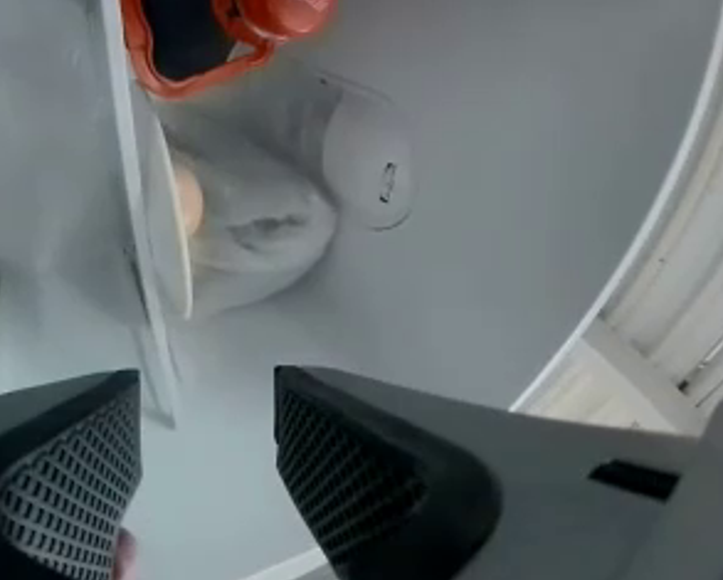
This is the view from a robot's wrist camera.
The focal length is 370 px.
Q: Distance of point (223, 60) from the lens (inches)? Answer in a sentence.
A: From where the picture was taken, point (223, 60) is about 4.3 inches away.
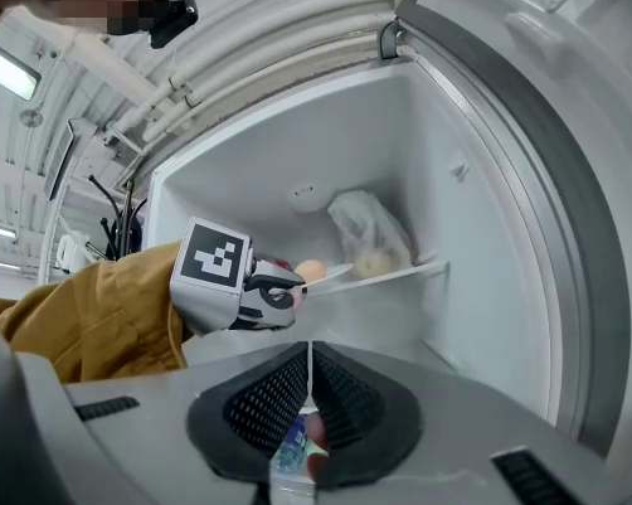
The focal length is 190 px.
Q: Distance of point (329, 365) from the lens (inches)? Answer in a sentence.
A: From where the picture was taken, point (329, 365) is about 3.4 inches away.
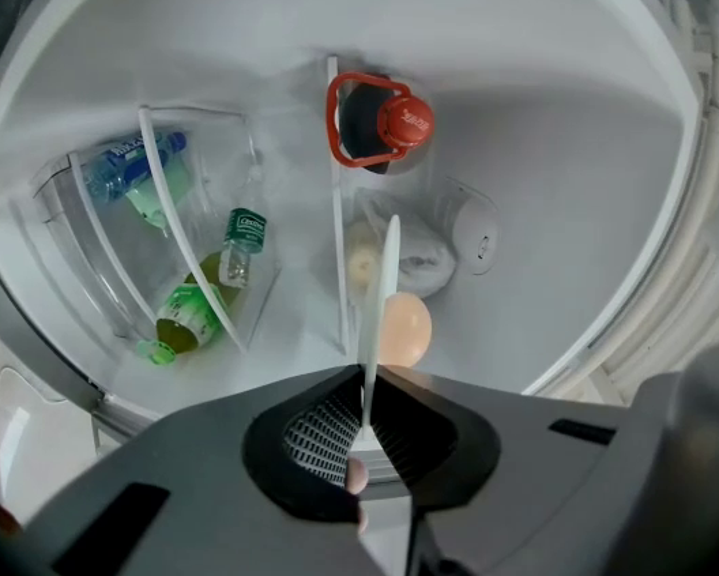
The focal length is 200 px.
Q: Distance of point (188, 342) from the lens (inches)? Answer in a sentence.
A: From where the picture was taken, point (188, 342) is about 12.4 inches away.
